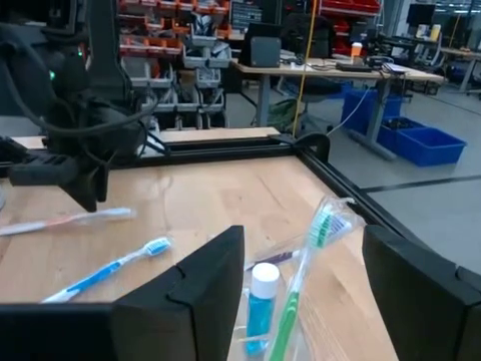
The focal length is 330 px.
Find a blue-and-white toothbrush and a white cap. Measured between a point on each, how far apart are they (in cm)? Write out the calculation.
Blue-and-white toothbrush: at (153, 249), depth ≈ 40.4 cm
White cap: at (265, 281), depth ≈ 25.8 cm
Offset in the image plane ≈ 14.2 cm
Depth offset = 40.4 - 25.8 = 14.6 cm
Straight-line distance = √(offset in the image plane² + depth offset²) = √(14.2² + 14.6²) = 20.4 cm
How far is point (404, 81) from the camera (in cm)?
265.6
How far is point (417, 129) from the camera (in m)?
3.052
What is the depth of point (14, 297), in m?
0.334
